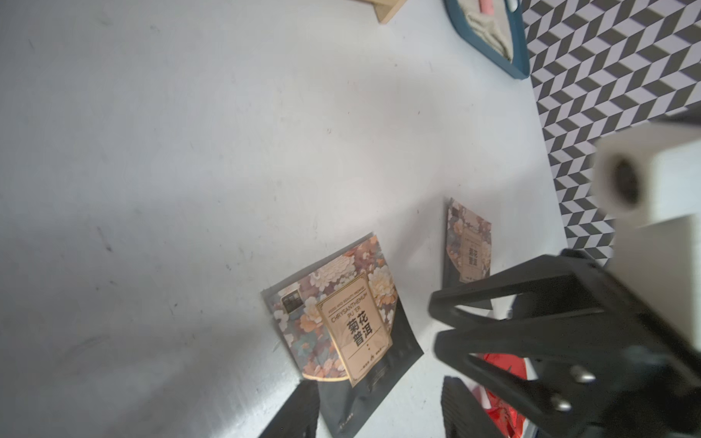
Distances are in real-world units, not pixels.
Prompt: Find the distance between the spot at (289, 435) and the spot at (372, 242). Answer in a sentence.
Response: The distance of the spot at (289, 435) from the spot at (372, 242) is about 121 millimetres.

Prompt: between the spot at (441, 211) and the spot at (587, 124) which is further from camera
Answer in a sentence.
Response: Seen from the camera, of the spot at (441, 211) and the spot at (587, 124) the further one is the spot at (587, 124).

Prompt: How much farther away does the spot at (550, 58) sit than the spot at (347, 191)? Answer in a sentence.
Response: Compared with the spot at (347, 191), the spot at (550, 58) is farther from the lens by 316 millimetres.

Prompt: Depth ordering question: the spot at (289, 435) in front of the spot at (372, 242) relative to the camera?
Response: Yep

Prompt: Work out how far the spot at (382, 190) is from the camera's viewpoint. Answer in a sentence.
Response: Seen from the camera, the spot at (382, 190) lies at a depth of 187 millimetres.

